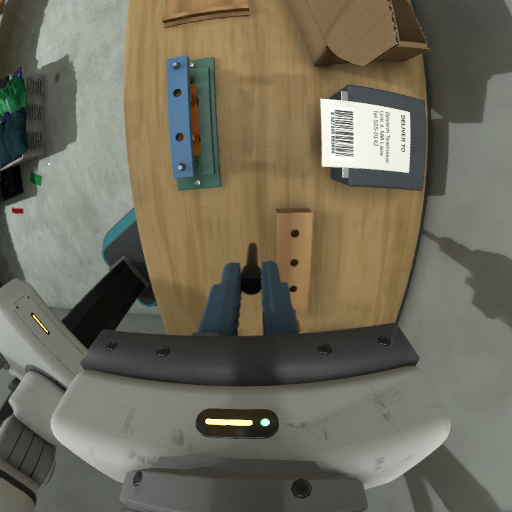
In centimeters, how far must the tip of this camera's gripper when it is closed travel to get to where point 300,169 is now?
20.8

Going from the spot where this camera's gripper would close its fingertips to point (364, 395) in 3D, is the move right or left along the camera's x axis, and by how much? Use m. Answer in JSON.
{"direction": "right", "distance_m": 0.030}

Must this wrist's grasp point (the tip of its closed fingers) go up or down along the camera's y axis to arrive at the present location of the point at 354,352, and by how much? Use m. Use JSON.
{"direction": "down", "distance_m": 0.016}

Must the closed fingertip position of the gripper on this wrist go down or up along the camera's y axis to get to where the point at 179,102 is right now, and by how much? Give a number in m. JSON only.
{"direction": "up", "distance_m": 0.178}

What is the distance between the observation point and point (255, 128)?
0.288 meters

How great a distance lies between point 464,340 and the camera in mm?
234

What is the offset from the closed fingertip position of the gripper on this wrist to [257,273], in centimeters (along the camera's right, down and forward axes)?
(0.4, -0.1, -1.0)

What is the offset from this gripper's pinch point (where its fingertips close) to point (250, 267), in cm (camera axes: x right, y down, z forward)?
(-0.1, -0.5, -0.4)

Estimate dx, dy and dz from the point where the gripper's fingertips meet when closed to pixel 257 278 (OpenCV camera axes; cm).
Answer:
(0.4, 0.1, -1.5)

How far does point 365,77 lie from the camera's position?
0.250 m

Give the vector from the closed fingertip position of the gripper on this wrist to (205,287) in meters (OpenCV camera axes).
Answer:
(-0.081, 0.039, 0.225)

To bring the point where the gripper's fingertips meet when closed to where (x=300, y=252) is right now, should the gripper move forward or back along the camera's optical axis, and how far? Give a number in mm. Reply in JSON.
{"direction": "forward", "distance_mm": 168}

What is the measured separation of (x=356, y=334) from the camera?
0.234 ft

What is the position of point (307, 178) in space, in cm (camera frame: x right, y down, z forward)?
(7.2, -10.8, 31.6)

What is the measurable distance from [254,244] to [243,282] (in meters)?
0.065

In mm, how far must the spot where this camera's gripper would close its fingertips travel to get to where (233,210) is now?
191

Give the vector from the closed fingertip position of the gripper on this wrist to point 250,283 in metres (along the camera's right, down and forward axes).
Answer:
(0.000, 0.004, -0.015)

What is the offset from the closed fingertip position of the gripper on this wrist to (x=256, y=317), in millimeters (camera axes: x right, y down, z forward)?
(4, 96, 250)
